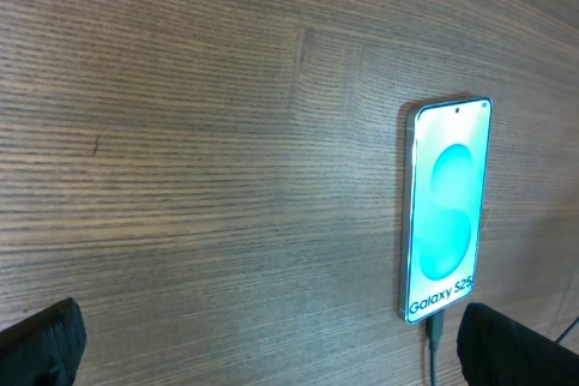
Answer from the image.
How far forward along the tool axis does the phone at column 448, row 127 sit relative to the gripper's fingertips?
about 15.2 centimetres

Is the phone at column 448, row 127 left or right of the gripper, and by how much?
right 10.3 centimetres

